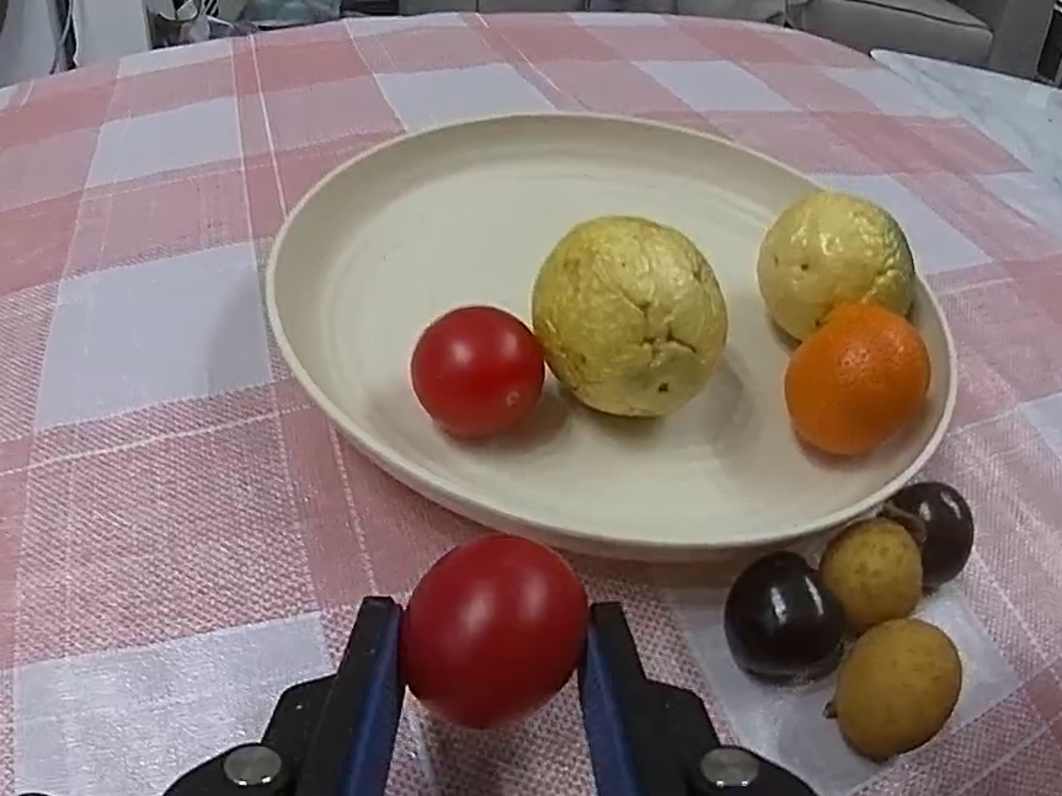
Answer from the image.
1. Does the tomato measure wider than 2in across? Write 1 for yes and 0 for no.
0
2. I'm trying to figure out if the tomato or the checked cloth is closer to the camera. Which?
tomato
